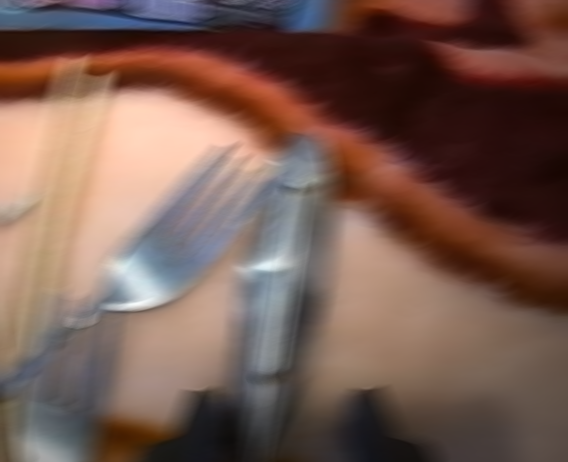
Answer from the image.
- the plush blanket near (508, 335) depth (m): 0.121
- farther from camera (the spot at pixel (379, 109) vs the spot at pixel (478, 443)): spot at pixel (379, 109)
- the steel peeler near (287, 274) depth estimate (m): 0.120
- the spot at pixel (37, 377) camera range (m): 0.120
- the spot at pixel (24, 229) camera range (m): 0.140
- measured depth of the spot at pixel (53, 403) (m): 0.119
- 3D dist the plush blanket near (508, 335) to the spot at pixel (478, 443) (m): 0.032
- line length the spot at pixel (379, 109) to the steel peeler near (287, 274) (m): 0.067
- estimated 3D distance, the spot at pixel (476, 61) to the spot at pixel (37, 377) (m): 0.182
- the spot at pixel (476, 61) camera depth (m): 0.155
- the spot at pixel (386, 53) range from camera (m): 0.160
